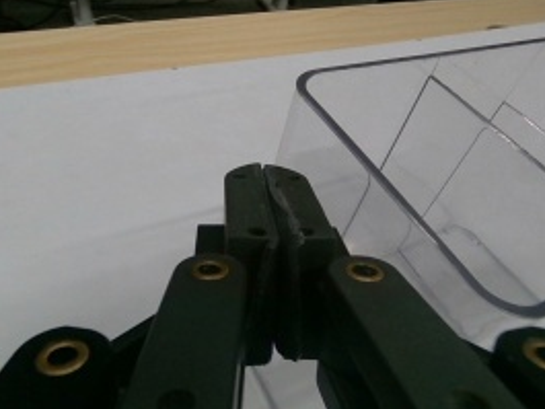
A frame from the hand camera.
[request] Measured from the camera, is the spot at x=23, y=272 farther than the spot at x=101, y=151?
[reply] no
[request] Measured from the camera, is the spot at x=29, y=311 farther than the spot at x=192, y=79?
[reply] no
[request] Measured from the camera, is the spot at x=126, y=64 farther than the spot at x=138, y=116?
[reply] yes
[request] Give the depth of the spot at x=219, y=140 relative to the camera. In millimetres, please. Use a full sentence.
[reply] From the viewpoint of this photo, the spot at x=219, y=140 is 233 mm away.
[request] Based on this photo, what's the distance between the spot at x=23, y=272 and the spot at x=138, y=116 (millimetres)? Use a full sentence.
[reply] The distance from the spot at x=23, y=272 to the spot at x=138, y=116 is 105 mm.
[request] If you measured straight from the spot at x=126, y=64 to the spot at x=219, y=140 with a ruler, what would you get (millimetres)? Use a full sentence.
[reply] The spot at x=126, y=64 and the spot at x=219, y=140 sit about 113 mm from each other.
